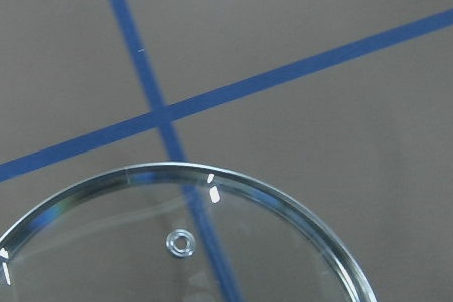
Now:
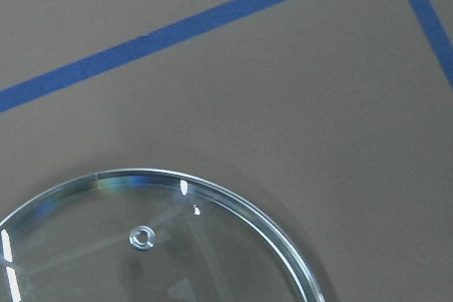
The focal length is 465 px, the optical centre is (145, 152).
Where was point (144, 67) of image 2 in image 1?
out of view
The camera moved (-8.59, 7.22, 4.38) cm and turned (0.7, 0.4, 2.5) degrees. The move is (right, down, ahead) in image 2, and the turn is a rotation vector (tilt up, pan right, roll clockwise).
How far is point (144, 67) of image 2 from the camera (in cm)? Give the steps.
Same point in image 1: out of view, so can't triangulate
Depth by eye ≈ 22.8 cm
